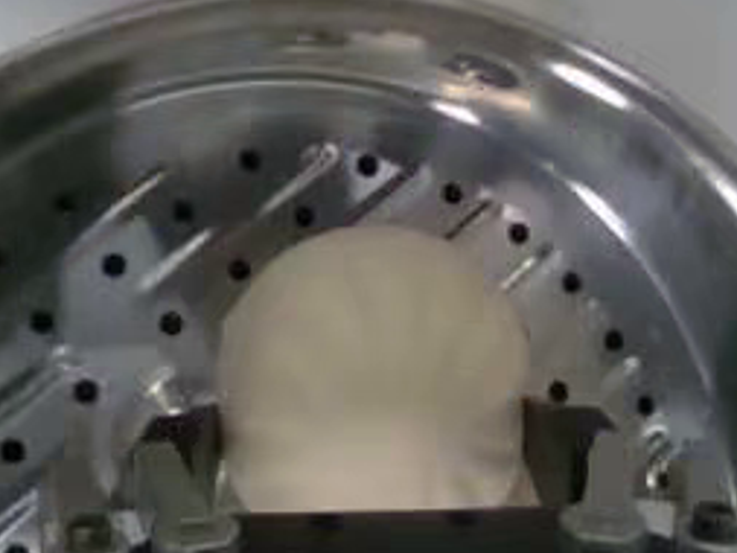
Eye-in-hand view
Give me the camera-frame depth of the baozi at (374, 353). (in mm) Around 227 mm
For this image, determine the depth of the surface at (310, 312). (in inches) Around 9.0 in
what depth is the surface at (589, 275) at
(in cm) Around 28.9 cm
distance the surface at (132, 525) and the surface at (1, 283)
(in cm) Around 12.6 cm
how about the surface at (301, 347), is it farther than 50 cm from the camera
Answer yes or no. No
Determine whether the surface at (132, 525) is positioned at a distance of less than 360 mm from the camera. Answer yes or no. Yes
